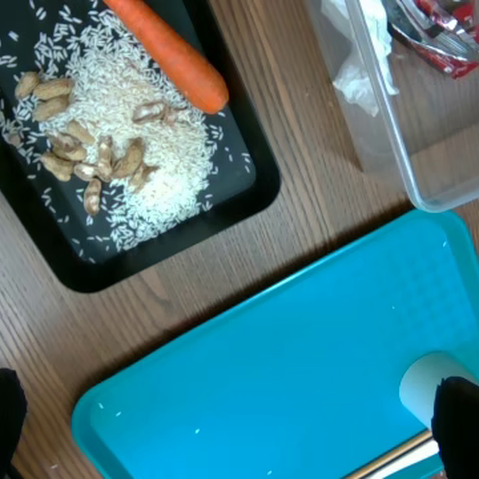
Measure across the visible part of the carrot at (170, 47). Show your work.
Physical span ≈ 2.4 cm
Edge pixels: (156, 62), (181, 37)
Span in the image = √((181 - 156)² + (62 - 37)²) = 35 px
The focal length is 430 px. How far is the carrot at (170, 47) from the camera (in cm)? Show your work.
Distance from the camera = focal length · physical span / span in the image = 430 · 2.4 / 35 = 29.5 cm
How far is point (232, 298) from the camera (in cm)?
39.4
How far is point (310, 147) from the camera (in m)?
0.366
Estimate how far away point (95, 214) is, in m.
0.349
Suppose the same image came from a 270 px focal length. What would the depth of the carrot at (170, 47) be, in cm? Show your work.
Distance from the camera = focal length · physical span / span in the image = 270 · 2.4 / 35 = 18.5 cm
